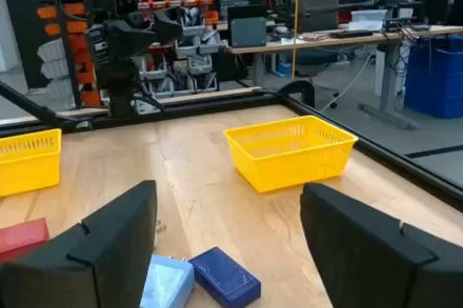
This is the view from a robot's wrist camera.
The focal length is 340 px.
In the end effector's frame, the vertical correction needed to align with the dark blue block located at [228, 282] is 16 cm down.
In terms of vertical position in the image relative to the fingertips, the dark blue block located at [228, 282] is further down.
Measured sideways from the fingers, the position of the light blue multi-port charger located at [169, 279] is 3 cm left.
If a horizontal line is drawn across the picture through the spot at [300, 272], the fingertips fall above it.
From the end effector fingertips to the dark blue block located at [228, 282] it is 20 cm.
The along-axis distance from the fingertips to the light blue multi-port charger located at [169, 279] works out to 12 cm.
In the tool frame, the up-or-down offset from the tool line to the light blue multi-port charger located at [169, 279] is 15 cm down.
